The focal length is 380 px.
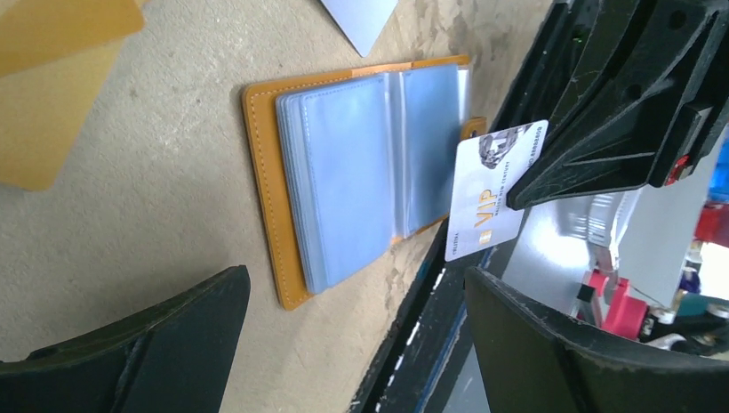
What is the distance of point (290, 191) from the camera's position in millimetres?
164

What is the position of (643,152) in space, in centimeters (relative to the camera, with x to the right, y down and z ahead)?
(15.2, -2.9, 20.3)

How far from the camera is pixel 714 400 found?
0.04 meters

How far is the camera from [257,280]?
0.17 m

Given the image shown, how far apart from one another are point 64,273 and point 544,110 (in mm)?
355

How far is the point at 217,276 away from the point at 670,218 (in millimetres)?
2782

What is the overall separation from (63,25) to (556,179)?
0.22 meters

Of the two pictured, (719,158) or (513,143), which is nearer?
(513,143)

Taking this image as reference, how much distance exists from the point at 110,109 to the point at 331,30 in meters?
0.10

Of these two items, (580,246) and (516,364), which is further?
(580,246)

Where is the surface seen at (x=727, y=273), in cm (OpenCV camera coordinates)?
(210.8, 39.0, 213.0)

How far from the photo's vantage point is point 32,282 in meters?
0.11

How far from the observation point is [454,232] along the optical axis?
22.3cm

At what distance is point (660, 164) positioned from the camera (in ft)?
0.67

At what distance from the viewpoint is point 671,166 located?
20.2 centimetres

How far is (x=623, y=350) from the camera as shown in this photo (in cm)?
6.9

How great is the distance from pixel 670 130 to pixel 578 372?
0.620 feet

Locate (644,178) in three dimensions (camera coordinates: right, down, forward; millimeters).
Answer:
(160, -16, 212)

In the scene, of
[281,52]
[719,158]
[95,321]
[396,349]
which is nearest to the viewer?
[95,321]

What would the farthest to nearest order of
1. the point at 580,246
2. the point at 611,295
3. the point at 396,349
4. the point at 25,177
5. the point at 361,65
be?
the point at 611,295 > the point at 580,246 > the point at 396,349 > the point at 361,65 > the point at 25,177

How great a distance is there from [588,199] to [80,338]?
2.157ft

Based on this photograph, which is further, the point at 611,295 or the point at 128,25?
the point at 611,295

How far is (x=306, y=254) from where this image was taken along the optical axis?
0.577 feet
